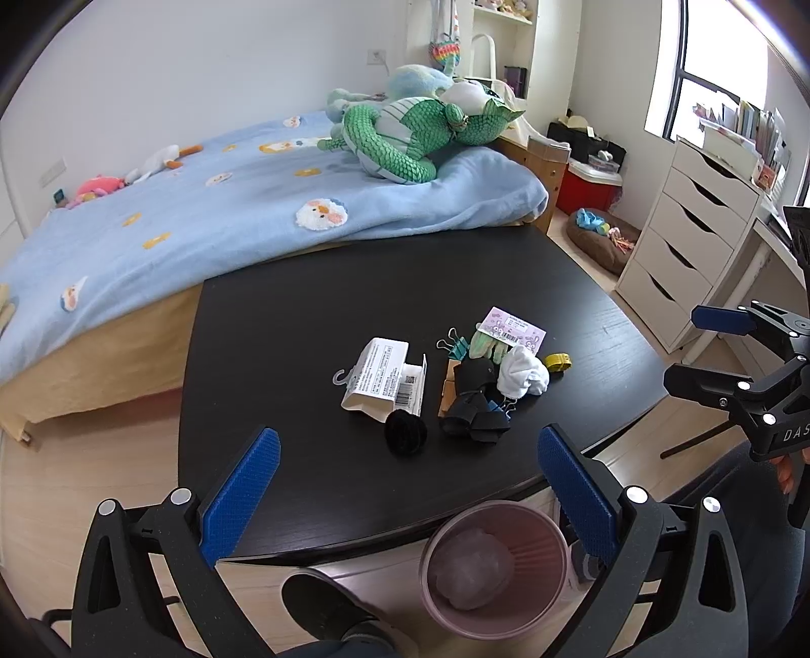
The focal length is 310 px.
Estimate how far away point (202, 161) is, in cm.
83.8
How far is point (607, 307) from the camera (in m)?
0.39
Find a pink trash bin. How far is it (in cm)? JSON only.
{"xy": [532, 538], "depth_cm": 39.4}
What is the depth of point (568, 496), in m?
0.08
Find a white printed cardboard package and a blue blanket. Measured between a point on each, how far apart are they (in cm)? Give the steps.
White printed cardboard package: at (383, 384), depth ~ 25.3 cm
Blue blanket: at (259, 195), depth ~ 54.6 cm
Offset in the image plane ~ 45.0 cm
Depth offset = 54.6 - 25.3 = 29.3 cm
Distance = sqrt(offset in the image plane**2 + depth offset**2) = sqrt(45.0**2 + 29.3**2) = 53.7 cm
